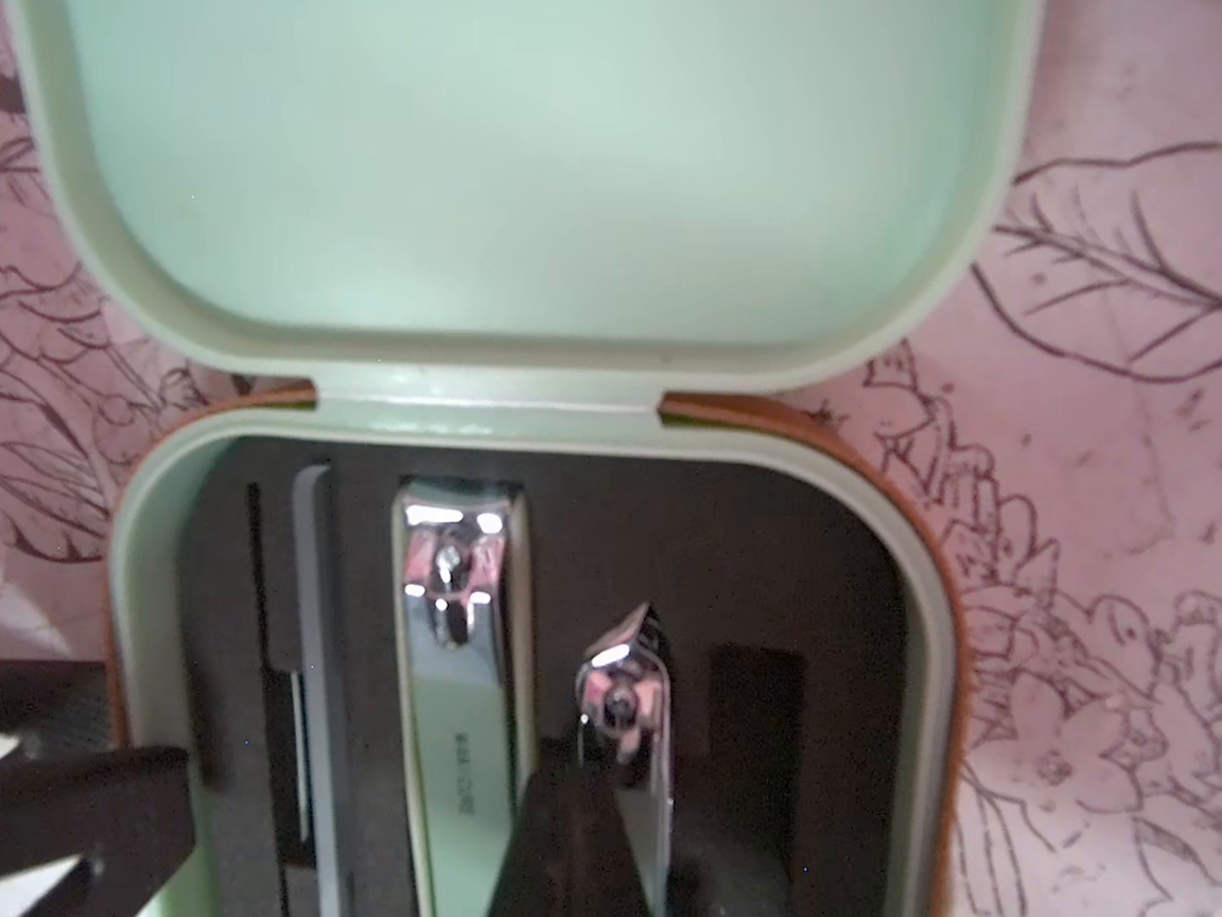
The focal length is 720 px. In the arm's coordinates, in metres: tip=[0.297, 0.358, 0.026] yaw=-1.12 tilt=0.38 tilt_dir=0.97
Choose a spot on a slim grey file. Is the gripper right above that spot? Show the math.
Slim grey file: pixel (318, 660)
Going straight down, the gripper lands at: (589, 741)
Gap right in the image ≈ -0.035 m
Gap up in the image ≈ 0.017 m
Image right, in the arm's axes = (cos(yaw), sin(yaw)) = (cos(-1.12), sin(-1.12)) = (0.436, -0.900)
Image up, in the arm's axes = (-sin(yaw), cos(yaw)) = (0.900, 0.436)
Move = gap right * image right + gap up * image up = -0.035 * (0.436, -0.900) + 0.017 * (0.900, 0.436) = (0.000, 0.039) m
Goal = tip + move = (0.297, 0.358) + (0.000, 0.039) = (0.297, 0.397) m
Length of the move = sqrt(0.000^2 + 0.039^2) = 0.039 m
Lined up (within 0.02 m)? 0.039 >= 0.02, so no
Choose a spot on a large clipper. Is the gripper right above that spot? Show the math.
Large clipper: pixel (463, 660)
Going straight down, the gripper lands at: (589, 741)
Gap right in the image ≈ -0.014 m
Gap up in the image ≈ 0.020 m
Image right, in the arm's axes = (cos(yaw), sin(yaw)) = (cos(-1.12), sin(-1.12)) = (0.436, -0.900)
Image up, in the arm's axes = (-sin(yaw), cos(yaw)) = (0.900, 0.436)
Move = gap right * image right + gap up * image up = -0.014 * (0.436, -0.900) + 0.020 * (0.900, 0.436) = (0.012, 0.021) m
Goal = tip + move = (0.297, 0.358) + (0.012, 0.021) = (0.309, 0.379) m
Length of the move = sqrt(0.012^2 + 0.021^2) = 0.024 m
Lined up (within 0.02 m)? 0.024 >= 0.02, so no
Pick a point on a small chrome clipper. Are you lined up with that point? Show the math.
Small chrome clipper: pixel (627, 694)
Going straight down, the gripper lands at: (589, 741)
Gap right in the image ≈ 0.008 m
Gap up in the image ≈ 0.016 m
Image right, in the arm's axes = (cos(yaw), sin(yaw)) = (cos(-1.12), sin(-1.12)) = (0.436, -0.900)
Image up, in the arm's axes = (-sin(yaw), cos(yaw)) = (0.900, 0.436)
Move = gap right * image right + gap up * image up = 0.008 * (0.436, -0.900) + 0.016 * (0.900, 0.436) = (0.018, 0.000) m
Goal = tip + move = (0.297, 0.358) + (0.018, 0.000) = (0.315, 0.358) m
Length of the move = sqrt(0.018^2 + 0.000^2) = 0.018 m
Lined up (within 0.02 m)? 0.018 < 0.02, so yes
